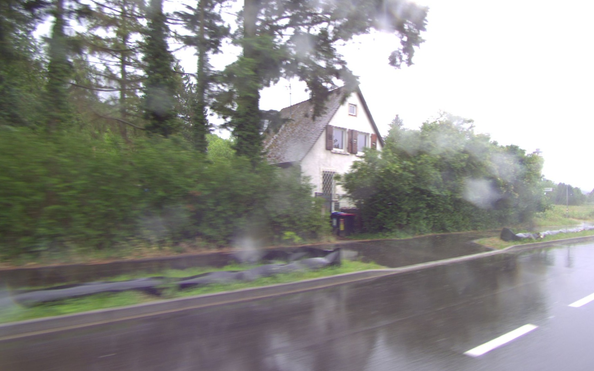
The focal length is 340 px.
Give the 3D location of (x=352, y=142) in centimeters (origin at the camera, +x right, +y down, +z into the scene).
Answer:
(352, -261, 2173)

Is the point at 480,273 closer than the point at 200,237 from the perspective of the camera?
No

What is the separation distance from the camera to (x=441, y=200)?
15048 mm

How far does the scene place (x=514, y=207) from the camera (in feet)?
63.9

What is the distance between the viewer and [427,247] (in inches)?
585

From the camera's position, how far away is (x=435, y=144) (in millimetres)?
14053

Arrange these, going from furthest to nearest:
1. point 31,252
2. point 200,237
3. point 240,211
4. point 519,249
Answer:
point 519,249 > point 240,211 > point 200,237 > point 31,252

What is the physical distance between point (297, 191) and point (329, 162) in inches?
389

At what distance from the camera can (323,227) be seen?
39.1ft

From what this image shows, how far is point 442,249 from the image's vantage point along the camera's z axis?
15.3m

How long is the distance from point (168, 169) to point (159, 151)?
531 mm

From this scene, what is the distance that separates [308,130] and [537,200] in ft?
46.2

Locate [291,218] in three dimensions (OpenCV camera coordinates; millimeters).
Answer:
(-175, 1047, 11148)

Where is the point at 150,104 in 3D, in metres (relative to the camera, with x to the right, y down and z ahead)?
(-5.92, -3.15, 13.82)

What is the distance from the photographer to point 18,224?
7.19 metres

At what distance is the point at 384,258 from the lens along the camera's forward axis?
45.1 feet

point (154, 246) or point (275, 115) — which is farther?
point (275, 115)

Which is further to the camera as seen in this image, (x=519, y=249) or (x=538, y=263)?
(x=538, y=263)

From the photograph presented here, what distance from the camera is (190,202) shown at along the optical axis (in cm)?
888

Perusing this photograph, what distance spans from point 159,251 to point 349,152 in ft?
50.2

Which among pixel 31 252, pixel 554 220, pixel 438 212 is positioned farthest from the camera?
pixel 554 220

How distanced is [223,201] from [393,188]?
22.8ft

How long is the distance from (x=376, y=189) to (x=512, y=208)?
10.3 metres
